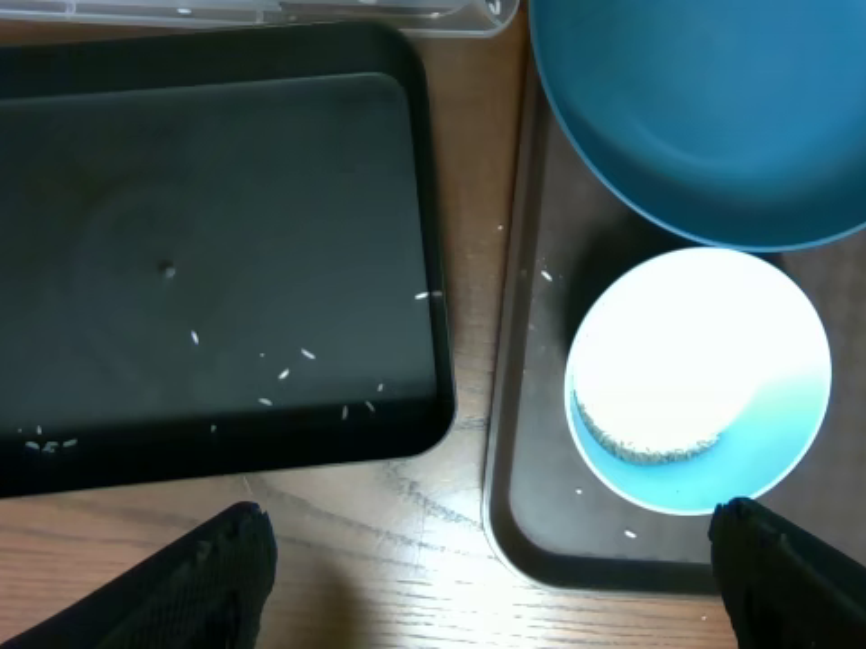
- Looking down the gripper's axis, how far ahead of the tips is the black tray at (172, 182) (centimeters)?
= 20.9
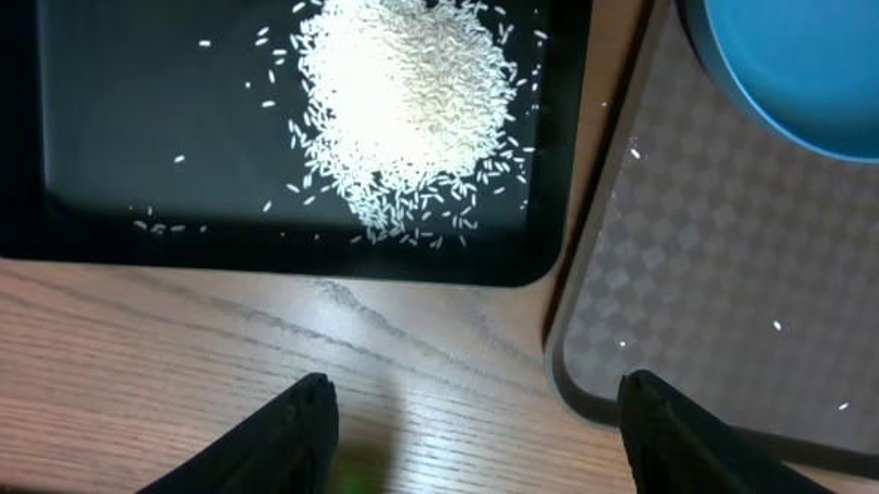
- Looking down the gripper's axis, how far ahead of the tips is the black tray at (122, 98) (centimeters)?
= 17.2
